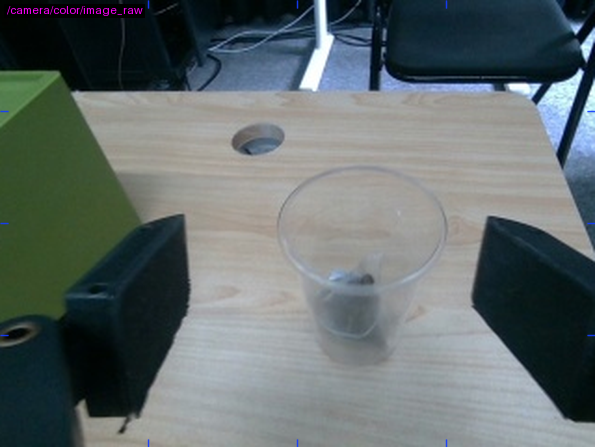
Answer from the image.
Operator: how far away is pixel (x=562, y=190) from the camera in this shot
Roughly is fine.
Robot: 298 millimeters
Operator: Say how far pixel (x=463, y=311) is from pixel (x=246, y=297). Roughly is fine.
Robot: 133 millimeters
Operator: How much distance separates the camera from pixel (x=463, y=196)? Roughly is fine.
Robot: 302 millimeters
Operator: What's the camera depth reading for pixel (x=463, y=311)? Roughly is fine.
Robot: 240 millimeters
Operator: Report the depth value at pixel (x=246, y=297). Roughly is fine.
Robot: 261 millimeters
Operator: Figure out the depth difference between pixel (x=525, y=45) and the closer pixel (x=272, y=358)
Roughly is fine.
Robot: 551 millimeters
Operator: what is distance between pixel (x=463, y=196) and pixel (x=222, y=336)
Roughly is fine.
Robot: 200 millimeters
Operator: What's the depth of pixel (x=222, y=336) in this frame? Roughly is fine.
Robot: 244 millimeters
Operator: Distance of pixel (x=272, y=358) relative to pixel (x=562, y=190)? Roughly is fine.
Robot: 241 millimeters
